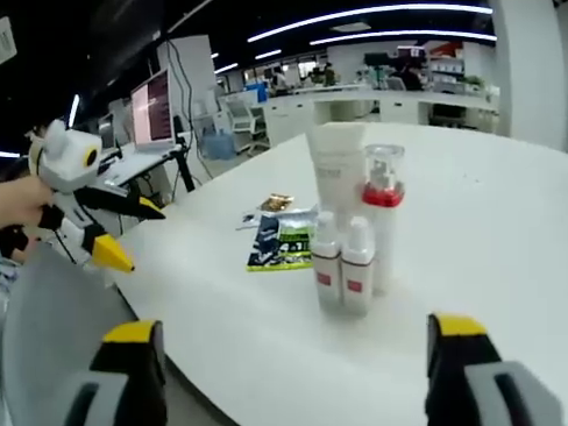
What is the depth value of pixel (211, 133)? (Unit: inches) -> Roughly 147.7 inches.
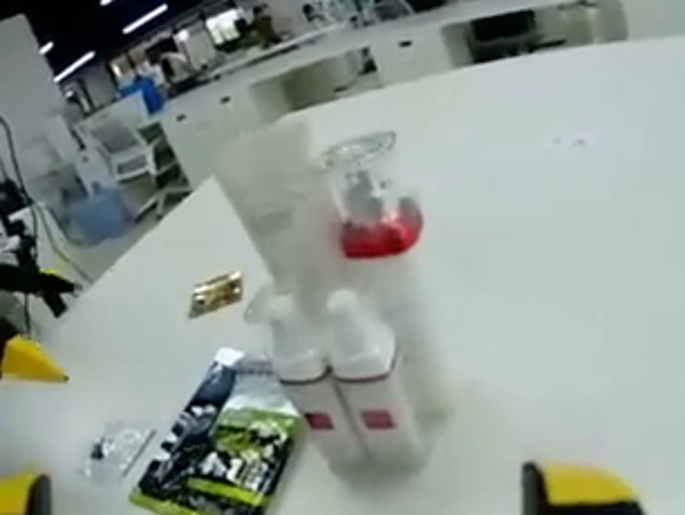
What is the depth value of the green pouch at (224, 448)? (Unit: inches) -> Roughly 11.6 inches.
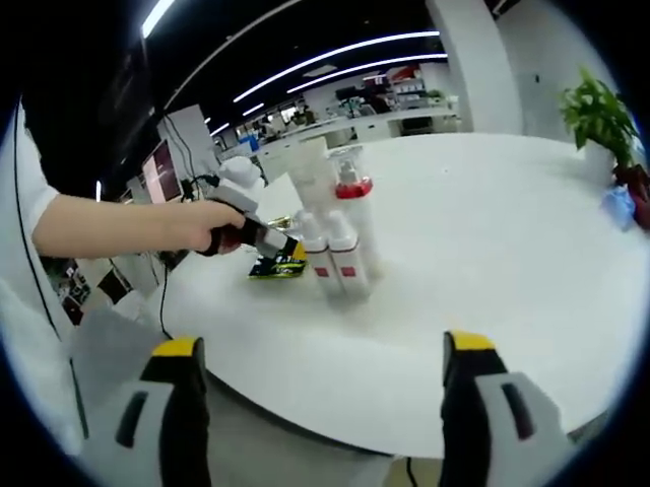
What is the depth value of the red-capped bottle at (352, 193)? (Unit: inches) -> Roughly 8.6 inches.
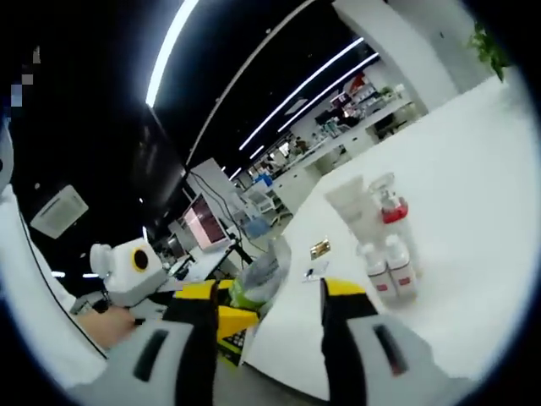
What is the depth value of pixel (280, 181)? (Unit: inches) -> Roughly 131.4 inches.
